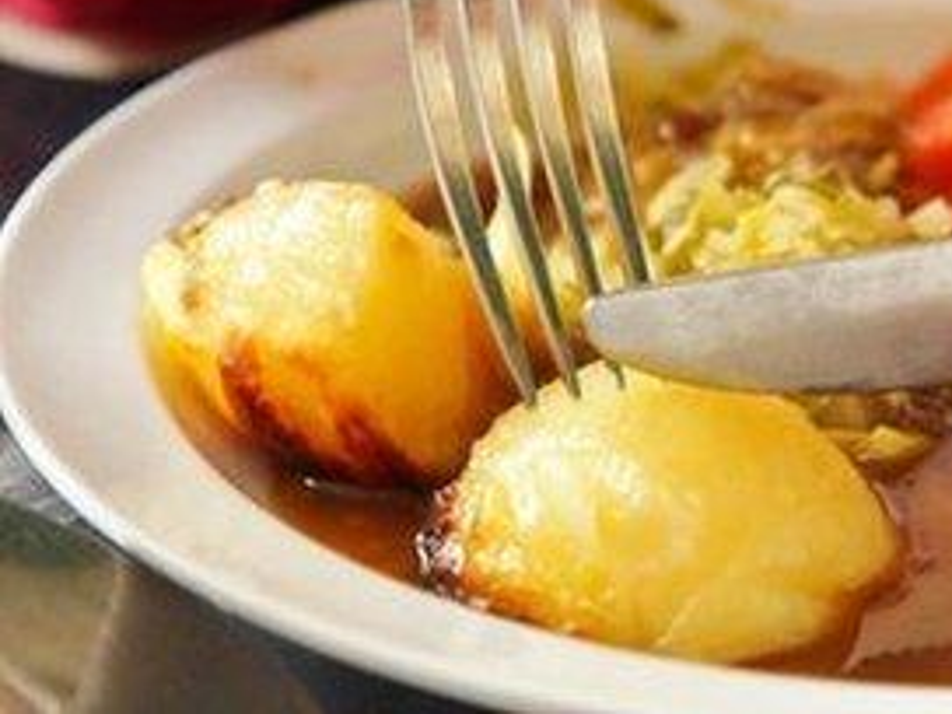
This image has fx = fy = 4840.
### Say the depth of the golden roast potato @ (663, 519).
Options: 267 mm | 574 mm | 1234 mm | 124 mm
574 mm

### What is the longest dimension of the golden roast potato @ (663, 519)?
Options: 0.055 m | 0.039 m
0.055 m

